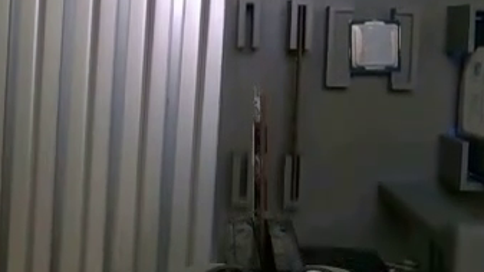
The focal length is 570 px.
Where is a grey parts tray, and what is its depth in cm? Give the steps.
Pixel: (368, 127)
Opposite edges: (219, 111), (455, 124)
Apparent span = sqrt((455 - 219)^2 + (124 - 111)^2) = 236 px
True span ≈ 17.0 cm
Distance = focal length * true span / apparent span = 570 * 17.0 / 236 = 41.1 cm
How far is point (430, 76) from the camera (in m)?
0.41
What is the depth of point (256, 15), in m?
0.39
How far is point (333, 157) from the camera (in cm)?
41.1
